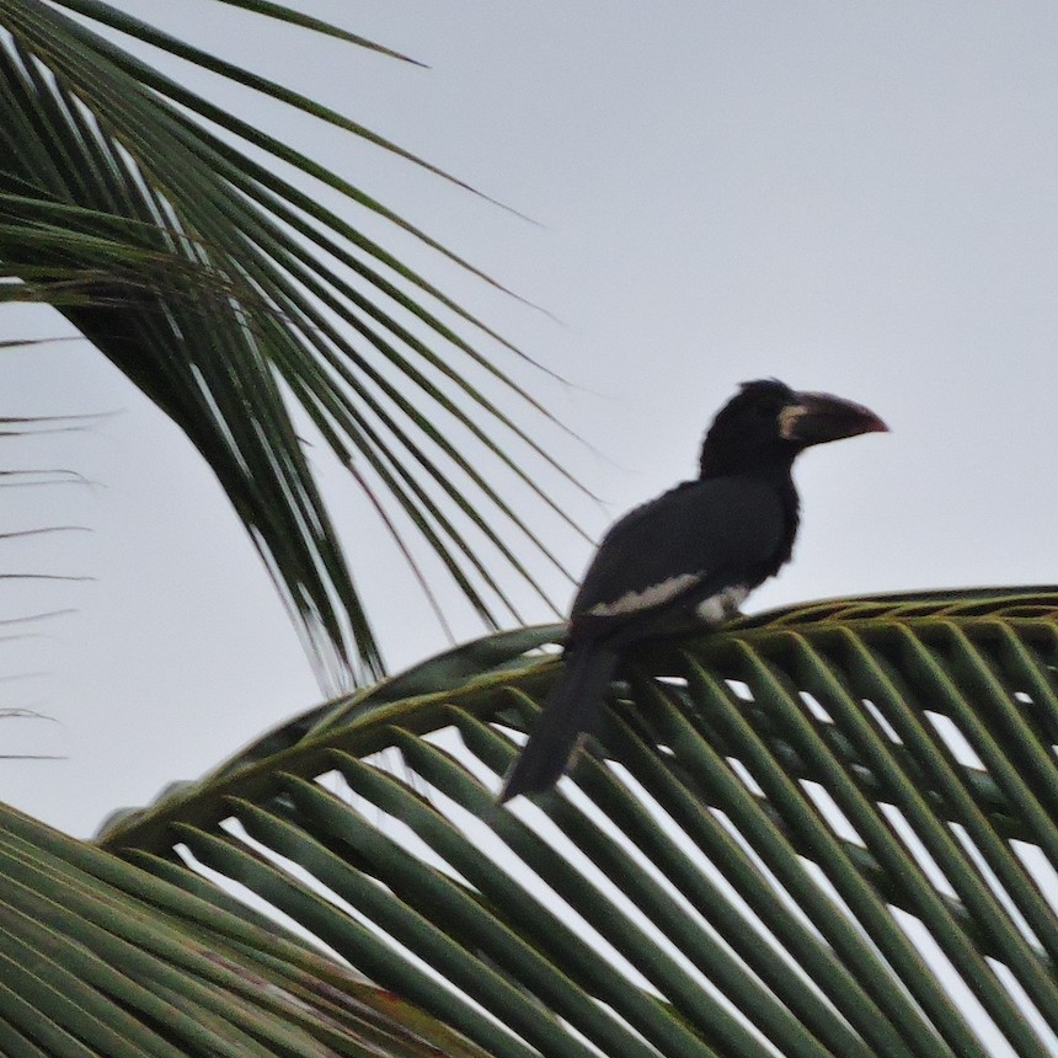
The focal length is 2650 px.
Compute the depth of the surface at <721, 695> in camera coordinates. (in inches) The estimated depth of the surface at <721, 695> from the camera is 56.0 inches.
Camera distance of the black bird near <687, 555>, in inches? From the viewpoint of this photo, the black bird near <687, 555> is 76.4 inches away.
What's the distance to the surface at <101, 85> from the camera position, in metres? The distance from the camera to the surface at <101, 85> is 1.489 metres.
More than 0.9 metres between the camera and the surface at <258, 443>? yes
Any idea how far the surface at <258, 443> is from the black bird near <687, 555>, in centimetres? Between the surface at <258, 443> and the black bird near <687, 555>, the distance is 38.0 centimetres.
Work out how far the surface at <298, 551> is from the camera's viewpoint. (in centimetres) The surface at <298, 551> appears at a camera distance of 168.0 centimetres.
